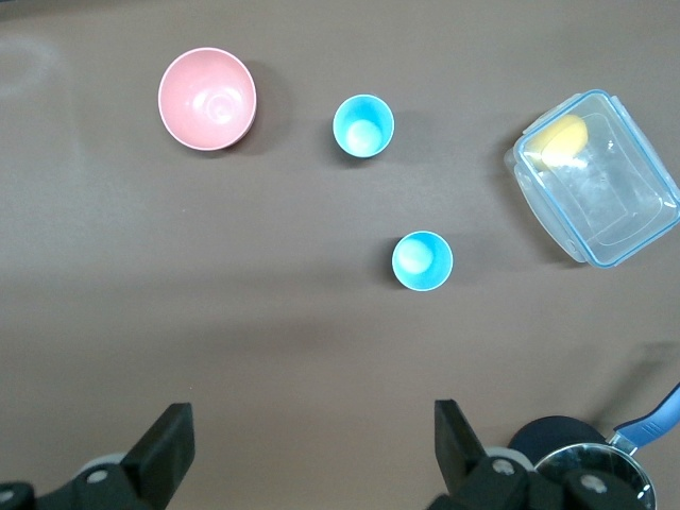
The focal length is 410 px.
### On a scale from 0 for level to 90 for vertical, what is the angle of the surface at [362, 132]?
1°

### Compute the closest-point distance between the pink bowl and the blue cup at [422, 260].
0.269 m

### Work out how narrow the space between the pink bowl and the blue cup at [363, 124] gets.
0.112 m

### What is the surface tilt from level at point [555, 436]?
85°

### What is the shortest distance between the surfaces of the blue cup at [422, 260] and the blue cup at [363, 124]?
0.124 m

